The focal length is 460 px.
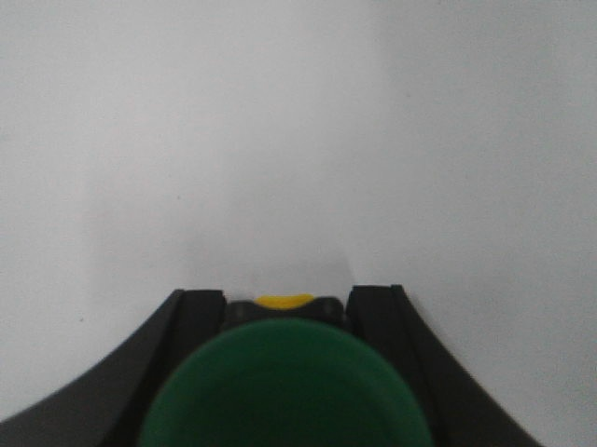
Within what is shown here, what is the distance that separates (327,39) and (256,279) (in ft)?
0.27

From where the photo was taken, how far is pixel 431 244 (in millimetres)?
143

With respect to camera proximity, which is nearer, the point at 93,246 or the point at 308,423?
the point at 308,423

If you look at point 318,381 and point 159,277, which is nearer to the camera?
point 318,381

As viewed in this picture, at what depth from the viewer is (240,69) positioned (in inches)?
6.08

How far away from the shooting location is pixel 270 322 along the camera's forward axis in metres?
0.08

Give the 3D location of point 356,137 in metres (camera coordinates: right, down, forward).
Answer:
(0.023, -0.021, 0.149)

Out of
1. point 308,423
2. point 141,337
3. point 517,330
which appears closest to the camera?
point 308,423

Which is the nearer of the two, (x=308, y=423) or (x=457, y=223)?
(x=308, y=423)

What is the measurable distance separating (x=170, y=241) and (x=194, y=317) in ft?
0.15

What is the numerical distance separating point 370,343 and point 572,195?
90 mm

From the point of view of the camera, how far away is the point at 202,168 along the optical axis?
15.0cm

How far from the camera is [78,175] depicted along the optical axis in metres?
0.15

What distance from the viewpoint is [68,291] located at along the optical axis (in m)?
0.14

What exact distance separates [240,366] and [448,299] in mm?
83

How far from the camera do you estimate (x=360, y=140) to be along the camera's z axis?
0.488 feet

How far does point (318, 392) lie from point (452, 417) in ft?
0.07

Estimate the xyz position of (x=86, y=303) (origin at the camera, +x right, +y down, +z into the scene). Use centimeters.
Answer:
(-6.2, 3.1, 14.5)

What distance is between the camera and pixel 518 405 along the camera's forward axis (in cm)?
13.5

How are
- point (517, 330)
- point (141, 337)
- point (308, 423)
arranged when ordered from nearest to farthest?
point (308, 423) < point (141, 337) < point (517, 330)

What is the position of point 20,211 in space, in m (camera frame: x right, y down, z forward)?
(-0.085, 0.003, 0.150)

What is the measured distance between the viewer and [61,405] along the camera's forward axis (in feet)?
0.24

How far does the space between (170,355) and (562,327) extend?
0.11m
